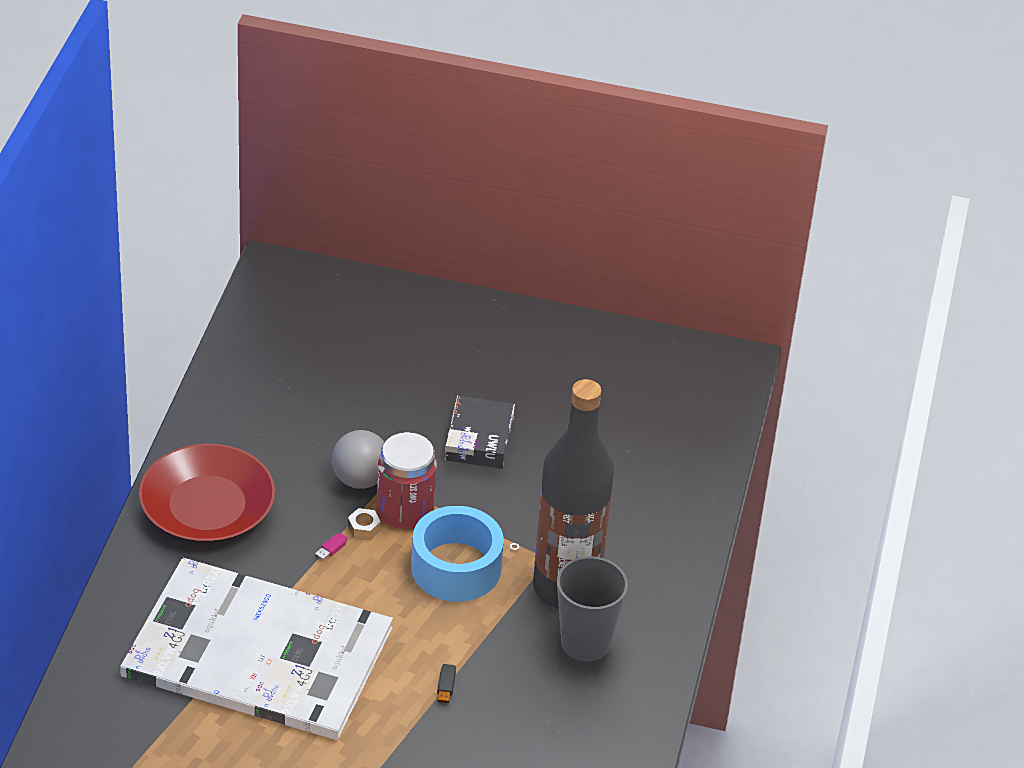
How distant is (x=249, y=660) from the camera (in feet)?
10.14

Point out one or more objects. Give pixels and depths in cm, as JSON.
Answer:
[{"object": "bottle", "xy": [573, 494], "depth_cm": 306.5}]

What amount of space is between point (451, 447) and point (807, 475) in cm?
119.0

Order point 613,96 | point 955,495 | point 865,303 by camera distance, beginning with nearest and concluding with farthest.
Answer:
point 613,96 < point 955,495 < point 865,303

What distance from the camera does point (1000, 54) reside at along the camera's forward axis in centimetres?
520.2

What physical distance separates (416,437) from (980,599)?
1.30m

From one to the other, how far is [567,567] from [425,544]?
0.635 feet

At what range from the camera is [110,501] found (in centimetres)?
390.2

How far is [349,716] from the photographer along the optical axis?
306.2cm

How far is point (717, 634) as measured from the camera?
3895 mm

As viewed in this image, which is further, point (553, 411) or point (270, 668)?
point (553, 411)

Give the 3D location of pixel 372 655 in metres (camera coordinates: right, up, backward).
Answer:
(-0.150, -0.292, -3.104)

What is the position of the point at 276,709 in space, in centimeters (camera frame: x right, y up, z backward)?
(-24.8, -34.3, -304.3)

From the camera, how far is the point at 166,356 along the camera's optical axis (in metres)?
4.51

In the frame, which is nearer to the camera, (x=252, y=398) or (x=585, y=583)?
(x=585, y=583)

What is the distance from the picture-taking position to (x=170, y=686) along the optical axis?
306.9 centimetres

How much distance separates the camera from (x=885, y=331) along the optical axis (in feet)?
15.24

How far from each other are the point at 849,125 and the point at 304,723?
2295 mm
